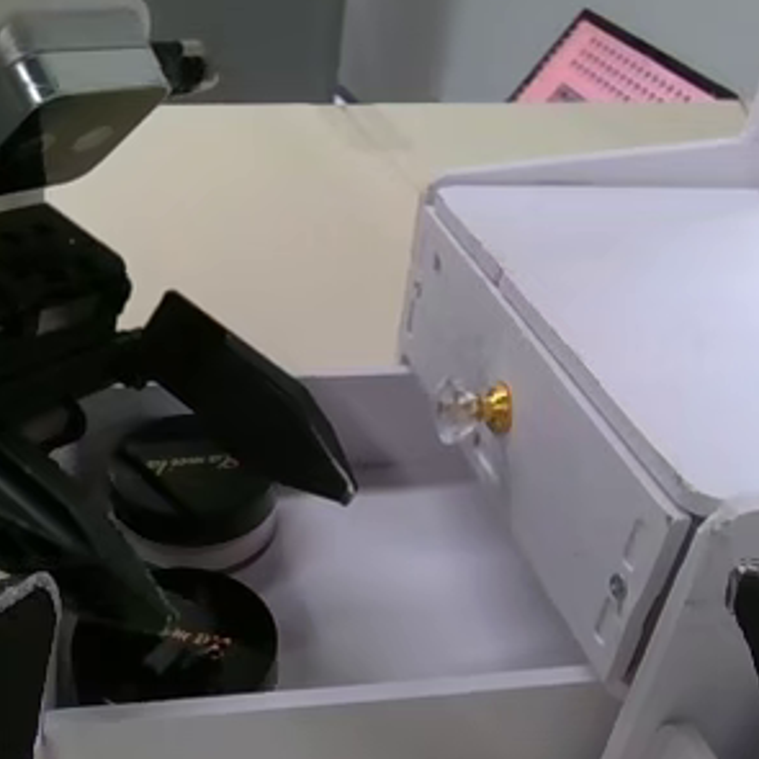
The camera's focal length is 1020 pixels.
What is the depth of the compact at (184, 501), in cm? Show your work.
True size ≈ 5.5 cm
Opposite edges: (118, 444), (252, 560)
Apparent size = √((252 − 118)² + (560 − 444)²) = 177 px
Distance = focal length × true size ÷ apparent size = 1020 × 5.5 ÷ 177 = 31.7 cm
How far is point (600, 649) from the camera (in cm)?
22.5
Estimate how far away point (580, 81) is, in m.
1.209
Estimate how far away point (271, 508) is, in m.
0.314
